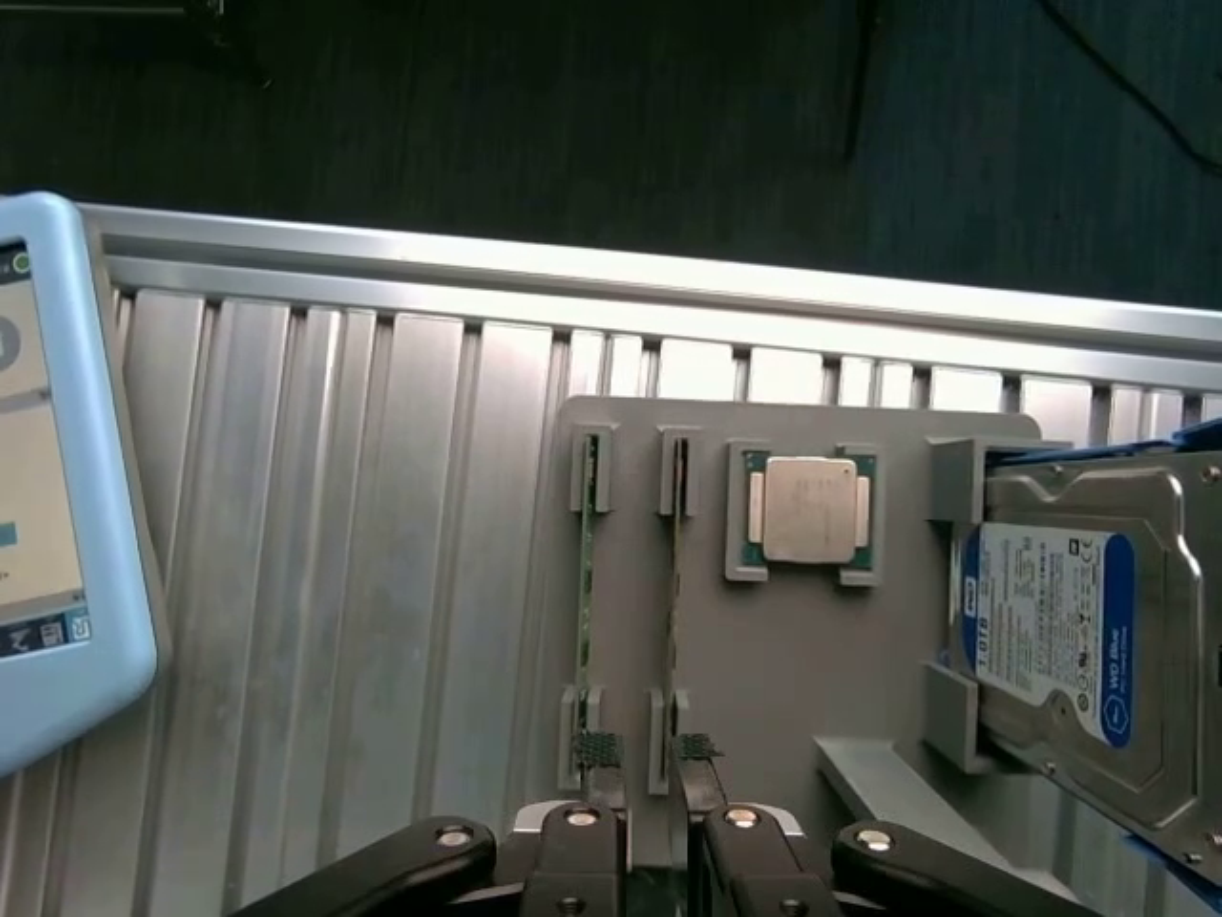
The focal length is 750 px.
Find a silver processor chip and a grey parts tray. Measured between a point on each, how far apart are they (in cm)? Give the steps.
Silver processor chip: at (808, 491), depth ~ 30.8 cm
Grey parts tray: at (804, 654), depth ~ 31.9 cm
Offset in the image plane ~ 6.9 cm
Depth offset = 31.9 - 30.8 = 1.1 cm
Total distance = sqrt(offset in the image plane**2 + depth offset**2) = sqrt(6.9**2 + 1.1**2) = 7.0 cm
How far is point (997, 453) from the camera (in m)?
0.284
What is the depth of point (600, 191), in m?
1.206
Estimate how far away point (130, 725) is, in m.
0.331
